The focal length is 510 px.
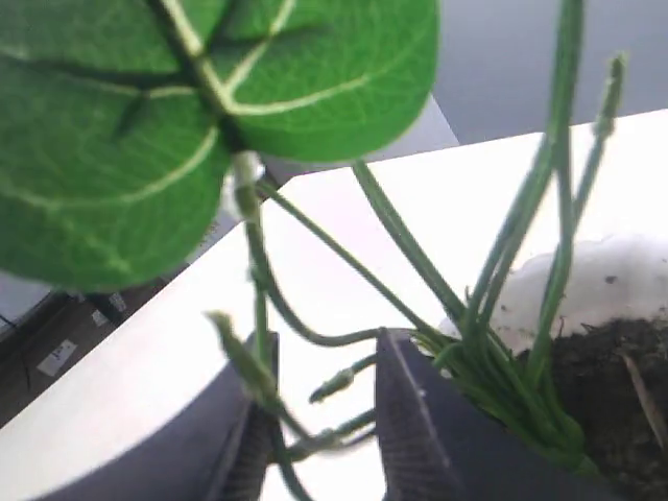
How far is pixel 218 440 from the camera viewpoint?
2.85 inches

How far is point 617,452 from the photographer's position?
15.9 cm

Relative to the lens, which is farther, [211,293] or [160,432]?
[211,293]

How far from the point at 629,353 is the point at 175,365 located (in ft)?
1.607

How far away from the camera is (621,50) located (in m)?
0.619

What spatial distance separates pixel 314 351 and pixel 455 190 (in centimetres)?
21.9

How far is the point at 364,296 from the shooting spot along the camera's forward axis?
0.446 meters

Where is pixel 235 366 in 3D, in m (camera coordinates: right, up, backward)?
(-0.018, -0.025, -0.096)

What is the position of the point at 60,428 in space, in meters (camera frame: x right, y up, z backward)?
(-0.319, -0.231, -0.608)

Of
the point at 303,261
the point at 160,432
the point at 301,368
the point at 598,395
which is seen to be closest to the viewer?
the point at 160,432

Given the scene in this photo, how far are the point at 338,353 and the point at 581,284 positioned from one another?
0.240m

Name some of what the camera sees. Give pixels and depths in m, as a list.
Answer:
- dark soil [616,397]: 0.167 m

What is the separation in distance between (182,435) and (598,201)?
36.8cm

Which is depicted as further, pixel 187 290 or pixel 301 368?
pixel 187 290

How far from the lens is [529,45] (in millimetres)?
705

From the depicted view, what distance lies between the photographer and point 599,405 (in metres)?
0.169

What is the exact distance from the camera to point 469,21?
747 millimetres

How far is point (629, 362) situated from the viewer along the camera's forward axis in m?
0.169
